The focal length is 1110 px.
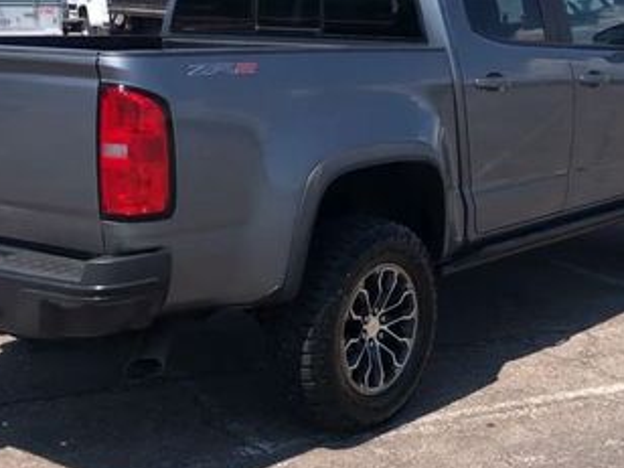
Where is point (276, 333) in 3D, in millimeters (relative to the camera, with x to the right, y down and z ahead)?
(-129, 364, 4132)

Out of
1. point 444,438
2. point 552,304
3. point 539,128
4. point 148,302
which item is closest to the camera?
point 148,302

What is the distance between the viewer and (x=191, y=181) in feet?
11.7

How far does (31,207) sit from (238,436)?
1246 millimetres

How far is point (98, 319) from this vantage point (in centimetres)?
352

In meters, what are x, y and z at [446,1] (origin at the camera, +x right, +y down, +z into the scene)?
(0.58, -0.99, 4.67)

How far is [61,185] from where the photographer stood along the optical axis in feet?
11.8

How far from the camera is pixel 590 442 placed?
4242 mm

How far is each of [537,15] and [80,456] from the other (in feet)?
9.41

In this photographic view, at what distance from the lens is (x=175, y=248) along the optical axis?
359 centimetres

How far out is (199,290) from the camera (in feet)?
12.2

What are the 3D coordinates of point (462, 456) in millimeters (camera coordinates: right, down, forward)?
(556, 817, 4123)

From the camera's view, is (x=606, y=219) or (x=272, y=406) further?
(x=606, y=219)

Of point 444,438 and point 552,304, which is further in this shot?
point 552,304

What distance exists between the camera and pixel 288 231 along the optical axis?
152 inches

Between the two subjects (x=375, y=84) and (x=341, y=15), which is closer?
(x=375, y=84)

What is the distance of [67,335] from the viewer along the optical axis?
11.7 ft

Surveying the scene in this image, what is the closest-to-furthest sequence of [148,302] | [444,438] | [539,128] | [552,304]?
1. [148,302]
2. [444,438]
3. [539,128]
4. [552,304]

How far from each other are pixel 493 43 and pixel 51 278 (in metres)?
2.28

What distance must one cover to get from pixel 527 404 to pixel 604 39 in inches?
81.2

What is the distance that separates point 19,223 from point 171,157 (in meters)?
0.62

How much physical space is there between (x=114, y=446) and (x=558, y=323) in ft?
8.39

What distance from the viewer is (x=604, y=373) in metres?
5.02
